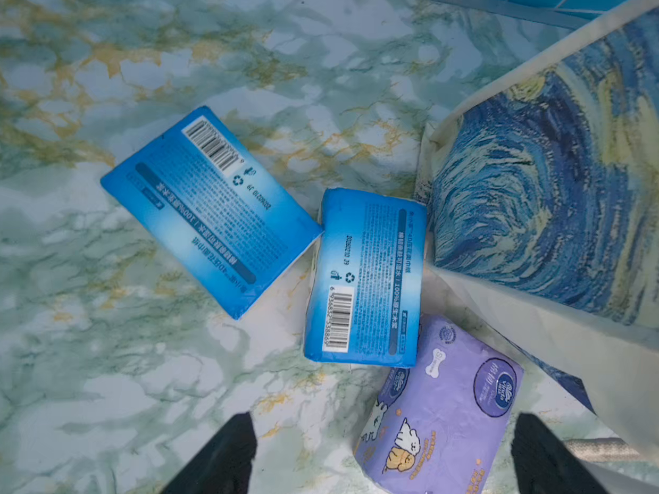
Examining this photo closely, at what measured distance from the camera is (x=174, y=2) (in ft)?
1.181

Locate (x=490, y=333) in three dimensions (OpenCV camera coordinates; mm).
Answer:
(178, 87, 374)

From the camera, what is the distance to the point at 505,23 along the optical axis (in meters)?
0.432

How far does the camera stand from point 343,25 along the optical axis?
1.280ft

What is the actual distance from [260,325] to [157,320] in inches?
3.29

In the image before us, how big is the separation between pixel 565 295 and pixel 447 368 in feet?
0.495

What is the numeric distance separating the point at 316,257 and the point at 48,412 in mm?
225

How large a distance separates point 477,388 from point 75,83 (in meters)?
0.429

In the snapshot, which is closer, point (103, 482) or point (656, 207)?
point (656, 207)

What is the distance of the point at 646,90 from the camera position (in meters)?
0.139

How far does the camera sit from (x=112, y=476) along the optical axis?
305 mm

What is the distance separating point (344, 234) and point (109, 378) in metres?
0.214

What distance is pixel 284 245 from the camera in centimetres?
28.1

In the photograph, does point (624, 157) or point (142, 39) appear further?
point (142, 39)

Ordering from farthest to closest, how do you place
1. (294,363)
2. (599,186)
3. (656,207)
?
(294,363)
(599,186)
(656,207)

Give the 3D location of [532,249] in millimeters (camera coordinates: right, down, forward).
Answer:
(124, 1, 204)

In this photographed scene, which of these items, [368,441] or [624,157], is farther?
[368,441]

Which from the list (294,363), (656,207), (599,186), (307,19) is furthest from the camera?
(307,19)

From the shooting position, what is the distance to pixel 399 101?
0.391 m

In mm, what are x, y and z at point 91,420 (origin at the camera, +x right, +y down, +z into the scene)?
(-178, 124, 307)

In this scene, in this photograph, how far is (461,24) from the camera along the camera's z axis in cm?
41.9

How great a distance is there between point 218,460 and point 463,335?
0.264 metres

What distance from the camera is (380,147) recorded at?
38.0cm
